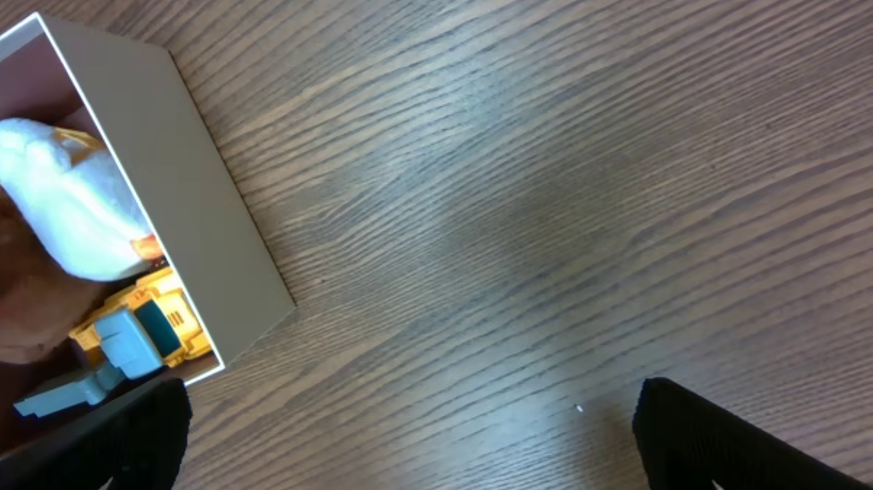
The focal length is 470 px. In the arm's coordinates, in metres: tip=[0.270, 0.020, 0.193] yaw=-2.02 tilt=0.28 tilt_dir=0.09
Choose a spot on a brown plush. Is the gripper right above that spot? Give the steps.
Brown plush: at (42, 302)
Spot straight below the gripper: (455, 229)
Offset right in the picture ≈ -0.239 m
Offset up in the picture ≈ -0.040 m
Picture right, in the arm's axes = (cos(yaw), sin(yaw)) = (cos(-2.02), sin(-2.02)) = (-0.434, -0.901)
Picture up, in the arm's axes = (-sin(yaw), cos(yaw)) = (0.901, -0.434)
Move = offset right × picture right + offset up × picture up = -0.239 × (-0.434, -0.901) + (-0.040) × (0.901, -0.434) = (0.068, 0.233) m
New position = tip + move = (0.270, 0.020) + (0.068, 0.233) = (0.338, 0.253) m
Length of the move = √(0.068² + 0.233²) = 0.243 m
Lined up (within 0.02 m)? 0.243 ≥ 0.02, so no
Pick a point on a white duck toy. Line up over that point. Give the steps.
White duck toy: at (52, 167)
Spot straight below the gripper: (455, 229)
Offset right in the picture ≈ -0.220 m
Offset up in the picture ≈ 0.040 m
Picture right, in the arm's axes = (cos(yaw), sin(yaw)) = (cos(-2.02), sin(-2.02)) = (-0.434, -0.901)
Picture up, in the arm's axes = (-sin(yaw), cos(yaw)) = (0.901, -0.434)
Move = offset right × picture right + offset up × picture up = -0.220 × (-0.434, -0.901) + 0.040 × (0.901, -0.434) = (0.132, 0.181) m
New position = tip + move = (0.270, 0.020) + (0.132, 0.181) = (0.402, 0.201) m
Length of the move = √(0.132² + 0.181²) = 0.224 m
Lined up already (within 0.02 m)? 0.224 ≥ 0.02, so no
